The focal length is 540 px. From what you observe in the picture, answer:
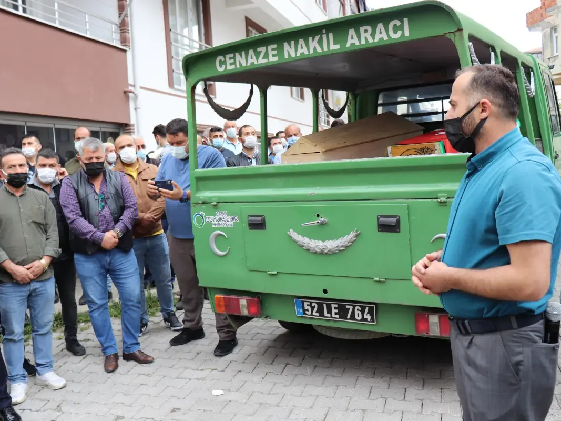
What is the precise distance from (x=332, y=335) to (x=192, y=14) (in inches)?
402

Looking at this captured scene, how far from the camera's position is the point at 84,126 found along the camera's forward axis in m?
8.82

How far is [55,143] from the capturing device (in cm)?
818

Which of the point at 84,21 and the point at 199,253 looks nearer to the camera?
the point at 199,253

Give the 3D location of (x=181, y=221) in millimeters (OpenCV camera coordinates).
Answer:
(-901, 98, 4937)

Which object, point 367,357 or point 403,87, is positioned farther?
point 403,87

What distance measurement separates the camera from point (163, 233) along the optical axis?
5527 mm

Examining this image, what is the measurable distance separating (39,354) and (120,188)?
148 centimetres

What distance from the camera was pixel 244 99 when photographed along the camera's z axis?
13684 mm

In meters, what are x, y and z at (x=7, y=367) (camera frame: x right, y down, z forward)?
(-2.24, 1.28, 4.42)

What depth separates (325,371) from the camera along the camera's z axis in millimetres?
4212

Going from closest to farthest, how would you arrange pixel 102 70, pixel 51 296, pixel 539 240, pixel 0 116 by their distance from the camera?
pixel 539 240
pixel 51 296
pixel 0 116
pixel 102 70

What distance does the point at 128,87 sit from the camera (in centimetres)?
966

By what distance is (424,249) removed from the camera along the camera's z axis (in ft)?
11.3

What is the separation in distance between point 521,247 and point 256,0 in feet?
42.4

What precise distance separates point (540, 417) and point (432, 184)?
1.72 metres

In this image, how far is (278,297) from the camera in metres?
4.15

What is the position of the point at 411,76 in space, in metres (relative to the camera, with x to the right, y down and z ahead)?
(1.36, -1.39, 5.65)

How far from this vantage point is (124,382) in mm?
4241

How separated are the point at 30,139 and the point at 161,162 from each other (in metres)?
1.98

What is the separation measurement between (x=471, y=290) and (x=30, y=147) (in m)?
5.51

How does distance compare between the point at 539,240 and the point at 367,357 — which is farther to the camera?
the point at 367,357

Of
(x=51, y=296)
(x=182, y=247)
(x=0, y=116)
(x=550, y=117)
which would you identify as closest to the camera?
(x=51, y=296)
